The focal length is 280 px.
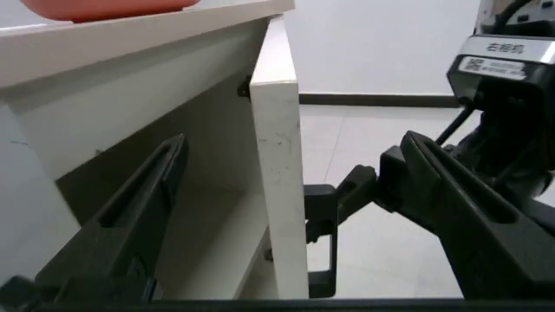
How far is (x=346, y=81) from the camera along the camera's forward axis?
1720 millimetres

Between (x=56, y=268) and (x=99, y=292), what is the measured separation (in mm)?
13

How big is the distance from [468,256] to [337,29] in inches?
67.72

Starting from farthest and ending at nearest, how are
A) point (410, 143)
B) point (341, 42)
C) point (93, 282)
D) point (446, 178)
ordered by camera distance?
point (341, 42), point (410, 143), point (446, 178), point (93, 282)

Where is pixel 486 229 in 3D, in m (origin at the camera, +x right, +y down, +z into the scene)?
(0.057, 0.019, 0.077)

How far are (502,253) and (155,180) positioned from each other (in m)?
0.102

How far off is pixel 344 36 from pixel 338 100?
36.0cm

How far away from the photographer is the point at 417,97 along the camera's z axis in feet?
5.248

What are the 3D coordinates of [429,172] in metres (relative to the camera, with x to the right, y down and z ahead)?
(0.056, 0.005, 0.103)

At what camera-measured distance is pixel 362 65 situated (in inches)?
65.60

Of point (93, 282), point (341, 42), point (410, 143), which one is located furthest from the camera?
point (341, 42)

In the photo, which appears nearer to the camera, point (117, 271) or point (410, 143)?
point (117, 271)

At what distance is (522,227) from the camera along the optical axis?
76mm

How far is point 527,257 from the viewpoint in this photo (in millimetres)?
69

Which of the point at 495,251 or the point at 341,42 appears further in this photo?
the point at 341,42

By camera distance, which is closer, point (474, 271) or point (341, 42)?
point (474, 271)

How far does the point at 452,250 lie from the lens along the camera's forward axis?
93mm

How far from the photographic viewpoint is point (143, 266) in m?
0.083

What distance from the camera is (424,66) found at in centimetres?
154.4

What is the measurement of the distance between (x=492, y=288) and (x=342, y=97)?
1732mm

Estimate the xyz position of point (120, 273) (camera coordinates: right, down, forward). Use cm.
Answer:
(-3.9, 2.8, 7.0)

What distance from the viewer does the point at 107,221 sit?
8.1 cm
